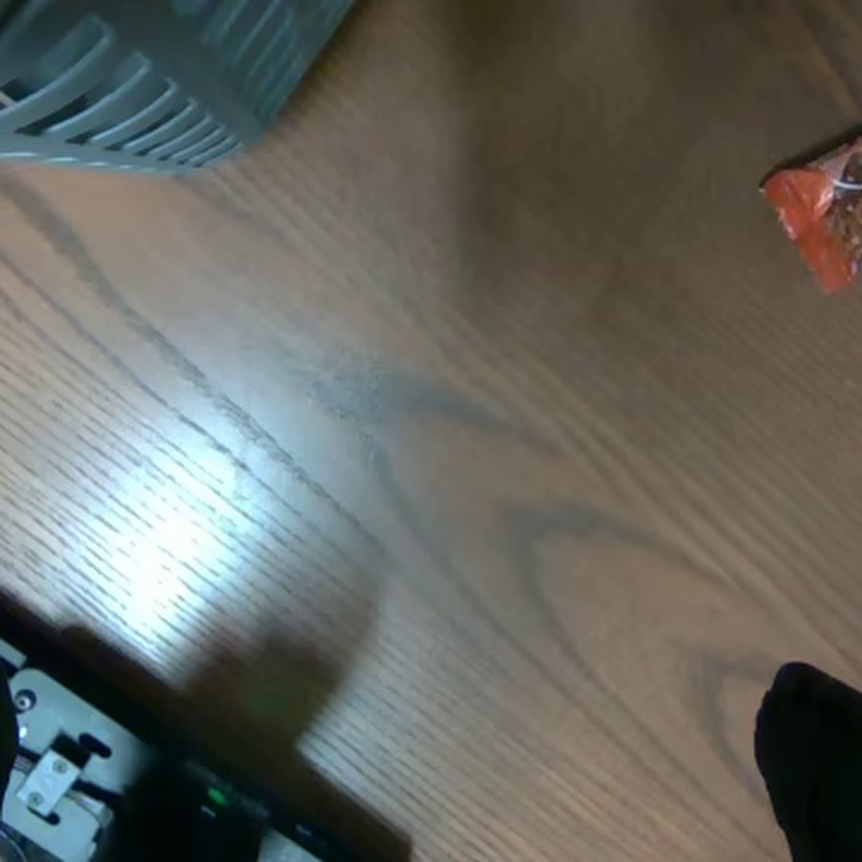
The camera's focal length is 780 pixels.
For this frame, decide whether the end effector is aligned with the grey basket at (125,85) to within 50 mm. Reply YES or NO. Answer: NO
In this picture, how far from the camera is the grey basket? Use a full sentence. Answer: The distance between the lens and the grey basket is 143 mm.
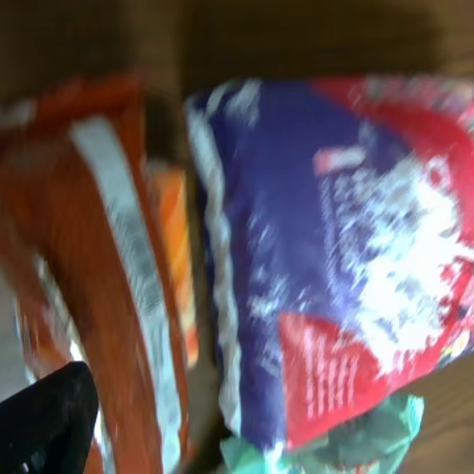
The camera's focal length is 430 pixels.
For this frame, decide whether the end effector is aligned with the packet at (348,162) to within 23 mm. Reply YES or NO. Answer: NO
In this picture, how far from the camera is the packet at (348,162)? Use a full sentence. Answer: The distance between the lens and the packet at (348,162) is 135 mm.
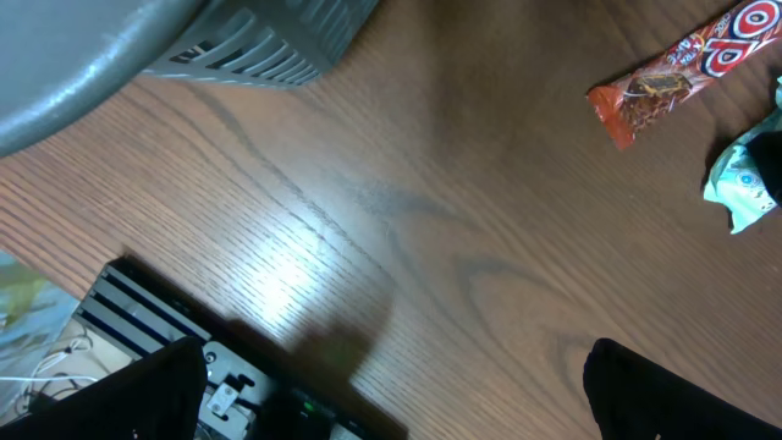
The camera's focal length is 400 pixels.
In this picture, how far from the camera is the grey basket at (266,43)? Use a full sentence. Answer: The distance between the lens and the grey basket is 147 mm.
